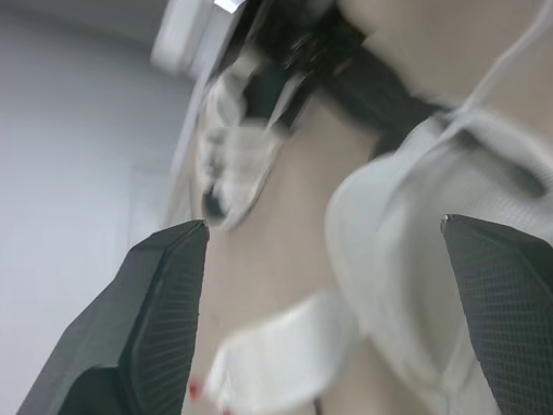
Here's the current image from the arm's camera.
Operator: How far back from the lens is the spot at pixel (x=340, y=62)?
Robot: 0.223 m
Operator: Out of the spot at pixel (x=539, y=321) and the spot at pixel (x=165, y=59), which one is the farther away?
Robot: the spot at pixel (x=165, y=59)
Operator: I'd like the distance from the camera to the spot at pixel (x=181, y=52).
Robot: 0.181 m
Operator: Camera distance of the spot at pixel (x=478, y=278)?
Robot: 0.086 m
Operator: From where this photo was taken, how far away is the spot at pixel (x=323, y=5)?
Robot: 0.202 m
